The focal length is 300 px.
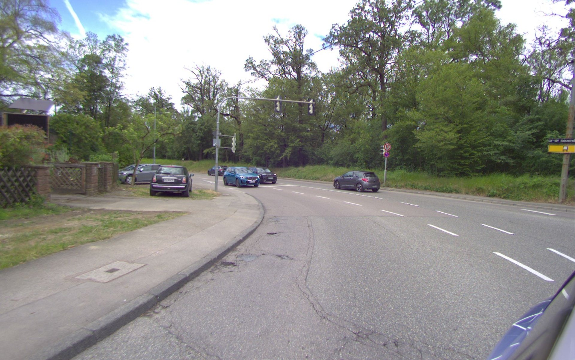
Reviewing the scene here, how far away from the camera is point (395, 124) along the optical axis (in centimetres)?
2658

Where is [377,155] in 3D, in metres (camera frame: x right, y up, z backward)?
(10.77, 2.28, -34.06)

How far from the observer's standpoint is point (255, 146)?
43.4 meters

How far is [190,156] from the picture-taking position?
6602 centimetres

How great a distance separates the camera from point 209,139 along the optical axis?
59259mm

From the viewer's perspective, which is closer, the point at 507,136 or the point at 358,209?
the point at 358,209

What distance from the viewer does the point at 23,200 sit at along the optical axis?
7.79 metres

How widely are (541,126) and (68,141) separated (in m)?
30.2

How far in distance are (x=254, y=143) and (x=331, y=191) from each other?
23.8 metres

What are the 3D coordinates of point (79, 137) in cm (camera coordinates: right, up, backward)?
(-1133, 209, -1648)

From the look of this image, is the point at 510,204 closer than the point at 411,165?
Yes

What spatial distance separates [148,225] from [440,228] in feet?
24.2

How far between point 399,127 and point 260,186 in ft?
47.9

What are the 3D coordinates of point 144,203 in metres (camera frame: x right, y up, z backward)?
(-4.79, -0.89, -10.22)

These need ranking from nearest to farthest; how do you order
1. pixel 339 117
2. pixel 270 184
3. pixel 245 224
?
pixel 245 224 < pixel 270 184 < pixel 339 117

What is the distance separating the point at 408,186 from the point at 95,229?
70.0ft

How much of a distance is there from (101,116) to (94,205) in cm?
2583

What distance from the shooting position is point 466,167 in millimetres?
20805

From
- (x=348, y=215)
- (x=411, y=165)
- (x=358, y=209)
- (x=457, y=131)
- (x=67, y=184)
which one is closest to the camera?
(x=348, y=215)

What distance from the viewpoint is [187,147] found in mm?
63843

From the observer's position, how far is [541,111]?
20825 millimetres

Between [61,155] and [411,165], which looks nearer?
[61,155]

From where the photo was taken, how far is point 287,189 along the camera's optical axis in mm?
21462
